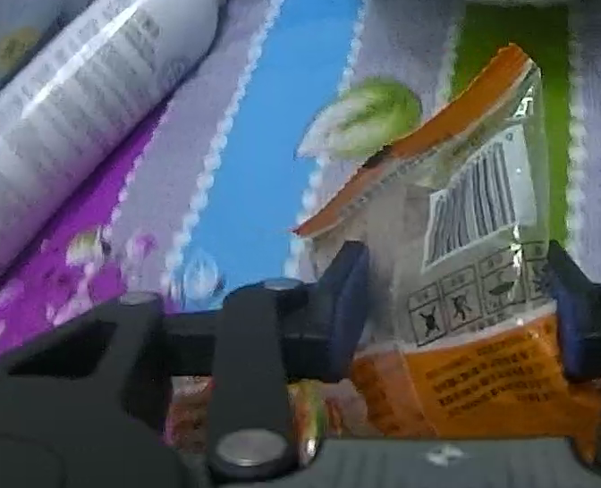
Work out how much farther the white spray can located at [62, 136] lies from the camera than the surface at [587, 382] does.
About 18.7 centimeters

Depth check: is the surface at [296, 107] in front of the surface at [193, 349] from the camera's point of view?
Nope

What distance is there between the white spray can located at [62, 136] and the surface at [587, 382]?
About 24.9 centimeters

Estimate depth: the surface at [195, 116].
About 29.6 centimeters

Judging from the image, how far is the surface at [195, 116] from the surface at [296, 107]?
About 5.3 centimeters

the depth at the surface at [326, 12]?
About 29.5 centimeters

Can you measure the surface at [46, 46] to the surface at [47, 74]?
About 3.1 centimeters

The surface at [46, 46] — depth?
About 30.3 centimeters

